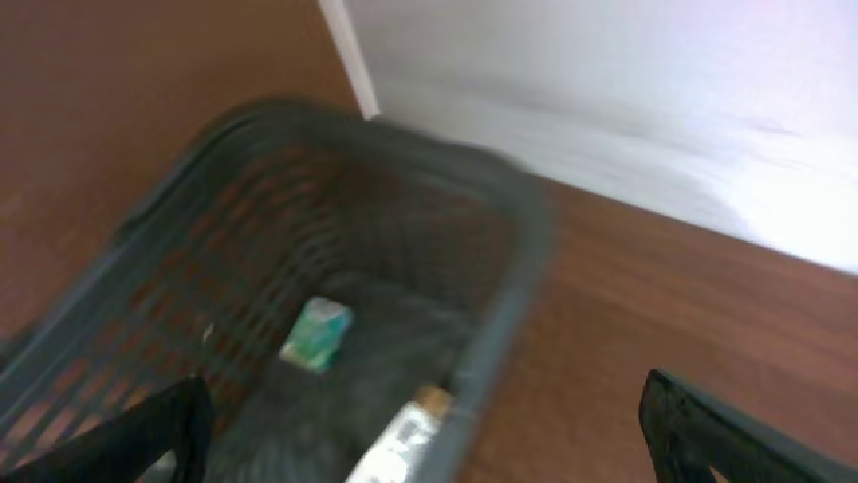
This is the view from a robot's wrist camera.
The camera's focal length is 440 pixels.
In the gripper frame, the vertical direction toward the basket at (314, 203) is down.
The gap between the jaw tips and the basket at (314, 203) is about 0.376 meters.
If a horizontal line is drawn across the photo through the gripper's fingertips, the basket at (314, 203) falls above it.
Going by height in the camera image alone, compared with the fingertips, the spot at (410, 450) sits lower.
